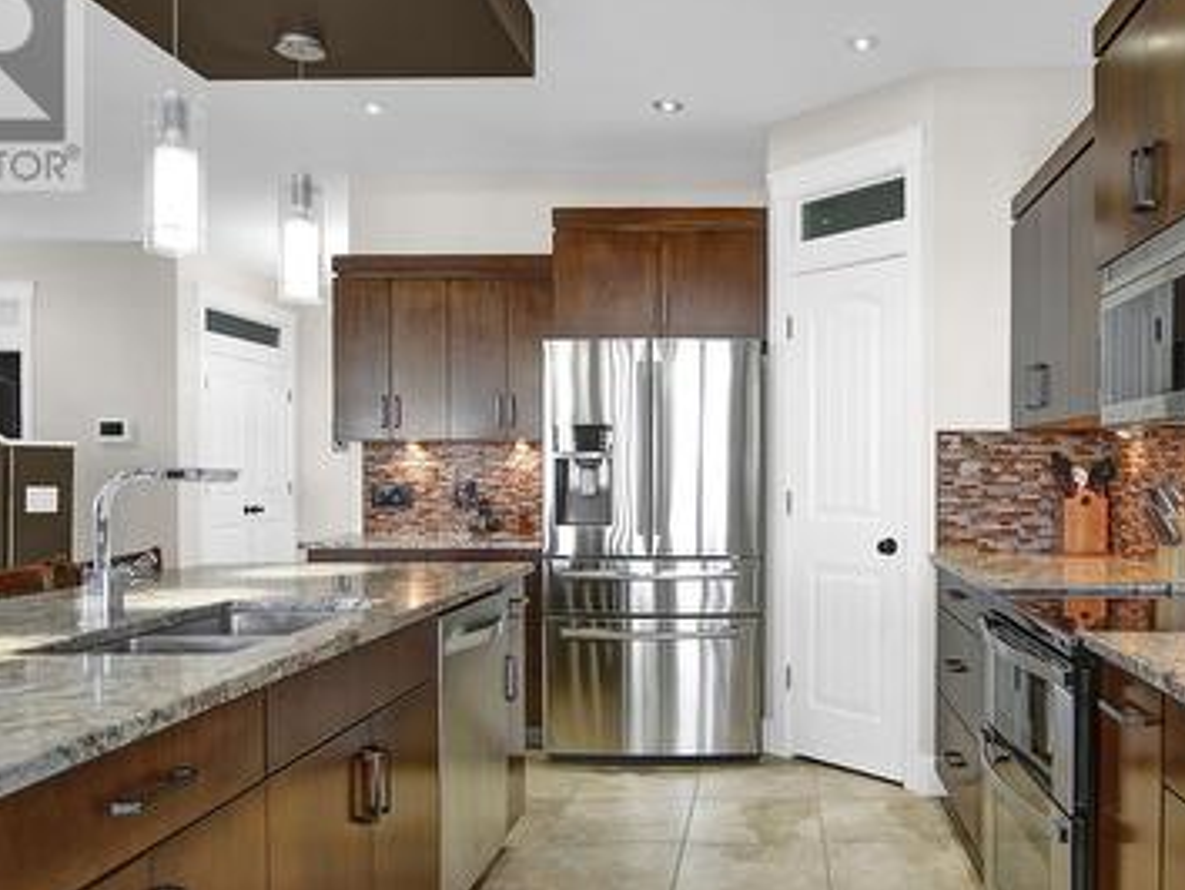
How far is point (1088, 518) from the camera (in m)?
4.13
